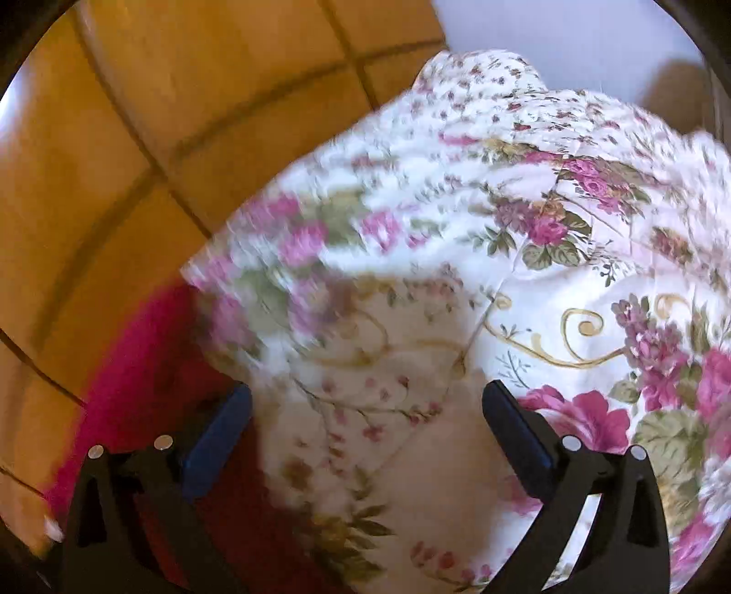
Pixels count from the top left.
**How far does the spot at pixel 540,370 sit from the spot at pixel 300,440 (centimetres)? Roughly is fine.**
12

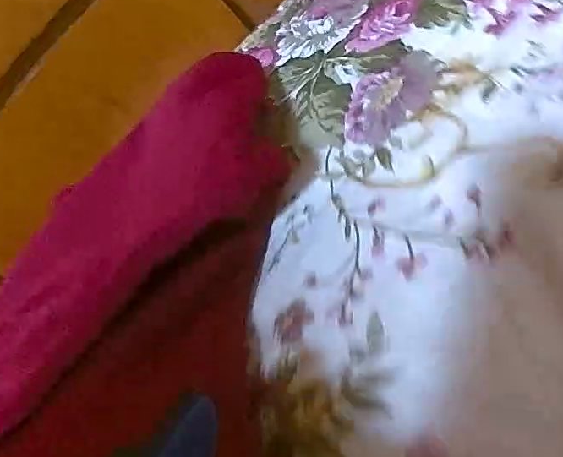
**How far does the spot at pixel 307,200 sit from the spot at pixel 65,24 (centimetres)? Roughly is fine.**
35

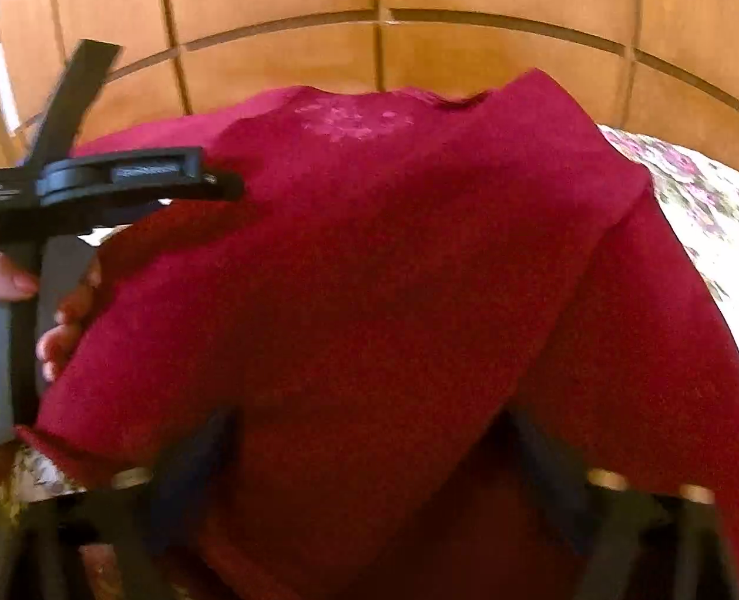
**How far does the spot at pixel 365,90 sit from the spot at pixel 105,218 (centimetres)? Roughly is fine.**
50

